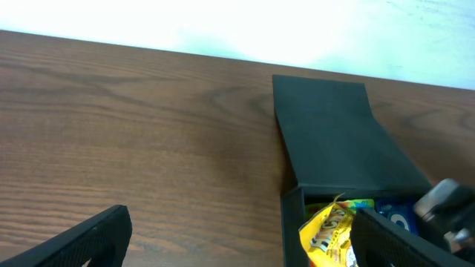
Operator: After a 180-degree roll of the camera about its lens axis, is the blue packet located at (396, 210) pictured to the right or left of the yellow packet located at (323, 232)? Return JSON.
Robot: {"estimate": "left"}
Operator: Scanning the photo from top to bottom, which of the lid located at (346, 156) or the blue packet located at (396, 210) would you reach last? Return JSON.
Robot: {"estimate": "the blue packet"}
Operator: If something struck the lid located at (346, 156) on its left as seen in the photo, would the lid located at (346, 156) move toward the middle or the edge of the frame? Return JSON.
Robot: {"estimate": "the edge"}
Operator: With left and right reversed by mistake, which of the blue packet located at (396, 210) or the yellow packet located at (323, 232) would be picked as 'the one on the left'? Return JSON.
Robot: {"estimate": "the blue packet"}
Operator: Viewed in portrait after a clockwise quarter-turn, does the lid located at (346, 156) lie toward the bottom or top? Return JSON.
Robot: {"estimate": "bottom"}
